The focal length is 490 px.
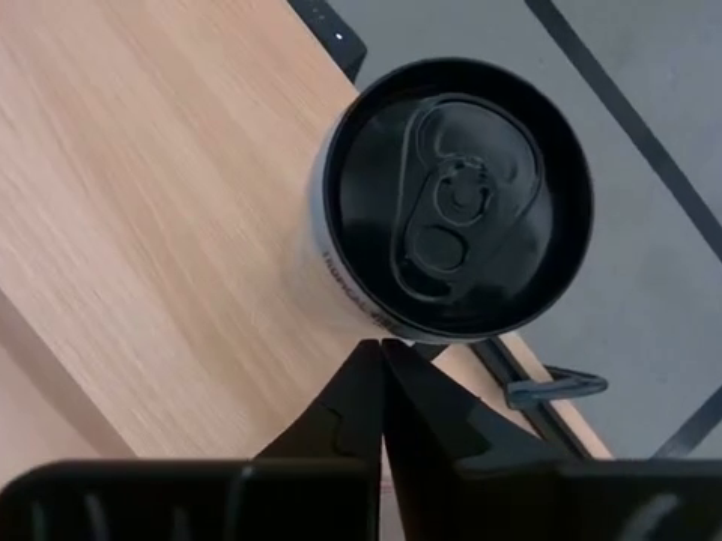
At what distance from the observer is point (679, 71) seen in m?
1.52

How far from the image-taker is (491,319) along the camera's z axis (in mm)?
95

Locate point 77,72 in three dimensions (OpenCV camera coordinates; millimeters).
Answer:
(-138, -96, 231)

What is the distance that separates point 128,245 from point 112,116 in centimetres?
6.4

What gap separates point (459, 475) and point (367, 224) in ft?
0.16

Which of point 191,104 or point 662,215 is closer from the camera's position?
point 191,104

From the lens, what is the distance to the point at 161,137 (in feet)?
0.78

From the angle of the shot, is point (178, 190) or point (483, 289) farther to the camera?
point (178, 190)

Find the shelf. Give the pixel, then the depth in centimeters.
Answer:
[87, 196], 22.7 centimeters

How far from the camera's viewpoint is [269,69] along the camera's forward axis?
0.818 feet

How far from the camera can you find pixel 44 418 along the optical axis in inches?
13.54

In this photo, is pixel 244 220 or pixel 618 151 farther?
pixel 618 151

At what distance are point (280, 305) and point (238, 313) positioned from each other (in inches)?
0.82

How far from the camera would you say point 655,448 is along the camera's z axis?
1389mm

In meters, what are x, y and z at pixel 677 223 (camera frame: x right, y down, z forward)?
(0.927, -0.139, 1.467)

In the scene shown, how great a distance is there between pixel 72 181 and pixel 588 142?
1.48 metres

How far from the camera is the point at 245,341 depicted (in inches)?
9.33

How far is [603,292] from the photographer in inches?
55.10
